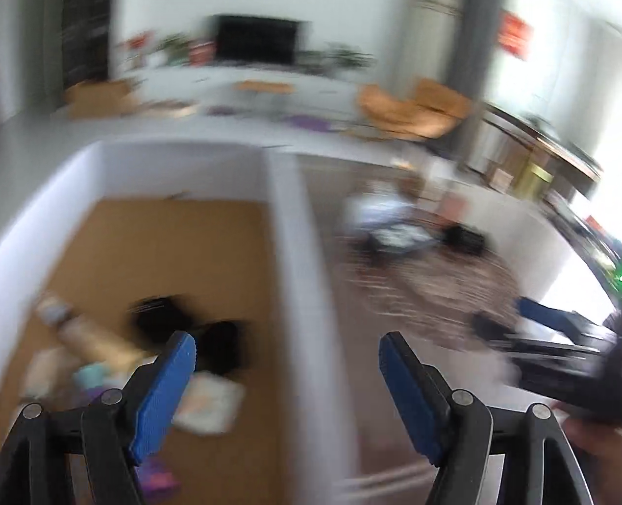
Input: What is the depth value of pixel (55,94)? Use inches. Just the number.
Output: 78.1
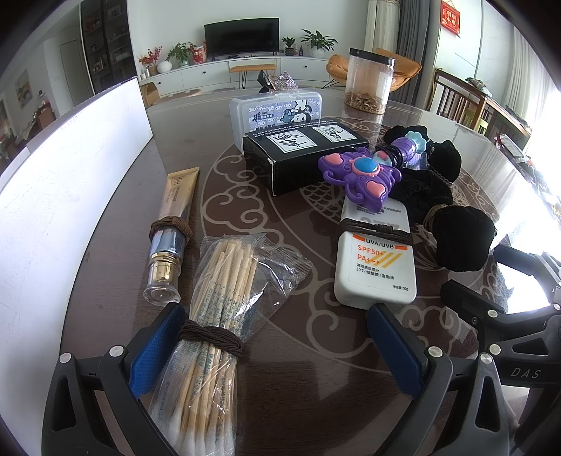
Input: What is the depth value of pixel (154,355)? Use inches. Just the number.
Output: 2.7
